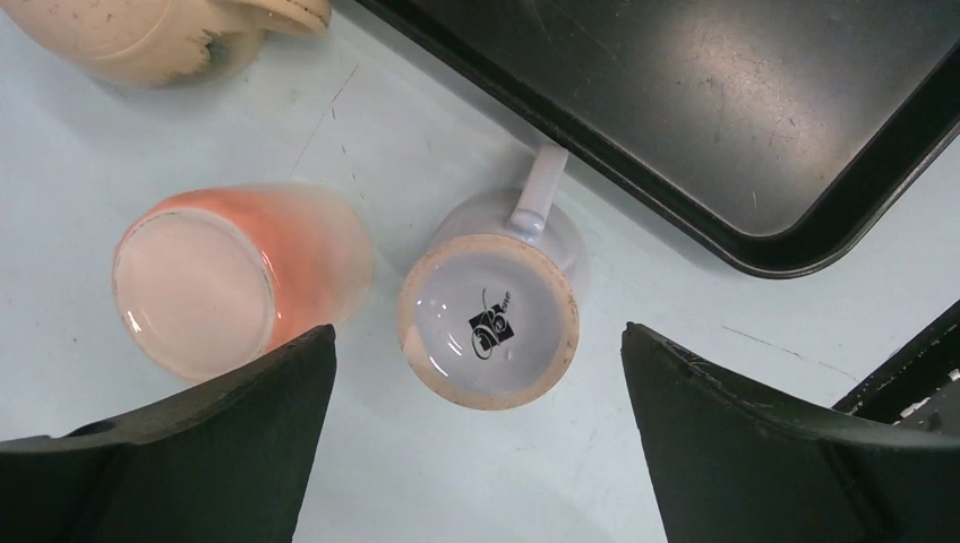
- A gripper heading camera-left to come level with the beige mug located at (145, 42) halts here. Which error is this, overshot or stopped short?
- Stopped short
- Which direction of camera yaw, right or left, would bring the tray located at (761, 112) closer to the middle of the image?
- Right
